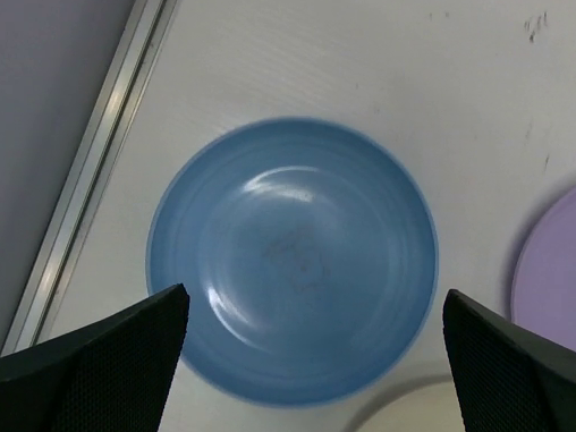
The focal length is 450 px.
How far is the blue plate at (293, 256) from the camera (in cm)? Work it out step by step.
Real size ≈ 19.9 cm
Opposite edges: (231, 131), (358, 390)
Size in pixels = √((358 − 231)² + (390 − 131)²) = 288 px
Distance = focal length × real size / size in pixels = 450 × 19.9 / 288 = 31.1 cm
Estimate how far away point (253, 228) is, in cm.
31.5
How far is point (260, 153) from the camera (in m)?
0.305
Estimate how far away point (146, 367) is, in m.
0.117
